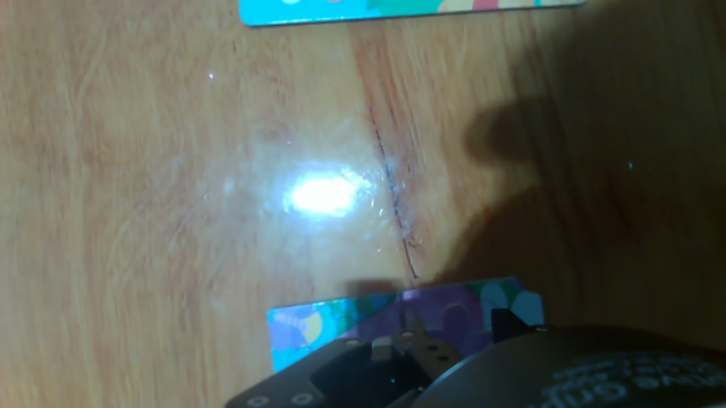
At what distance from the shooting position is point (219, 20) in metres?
0.23

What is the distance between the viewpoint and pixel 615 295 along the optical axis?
226mm

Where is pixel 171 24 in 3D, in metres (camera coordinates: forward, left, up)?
(0.229, 0.088, 0.081)

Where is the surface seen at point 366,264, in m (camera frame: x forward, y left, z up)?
(0.230, 0.001, -0.026)

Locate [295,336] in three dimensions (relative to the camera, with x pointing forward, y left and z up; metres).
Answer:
(0.231, 0.034, -0.058)

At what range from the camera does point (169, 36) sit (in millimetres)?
229

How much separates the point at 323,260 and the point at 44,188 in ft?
0.43

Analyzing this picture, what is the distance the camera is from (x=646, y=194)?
0.732 ft

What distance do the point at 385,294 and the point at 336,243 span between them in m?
0.03

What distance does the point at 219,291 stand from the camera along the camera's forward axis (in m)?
0.23

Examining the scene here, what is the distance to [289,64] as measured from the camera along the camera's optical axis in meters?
0.23

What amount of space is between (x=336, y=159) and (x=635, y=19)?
14.1 cm

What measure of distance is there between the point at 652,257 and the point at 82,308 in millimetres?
257

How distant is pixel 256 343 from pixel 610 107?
0.19 meters

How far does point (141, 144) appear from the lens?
232mm

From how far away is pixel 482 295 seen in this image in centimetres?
22.6

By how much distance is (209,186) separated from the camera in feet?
0.76

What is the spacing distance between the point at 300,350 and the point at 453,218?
0.09m
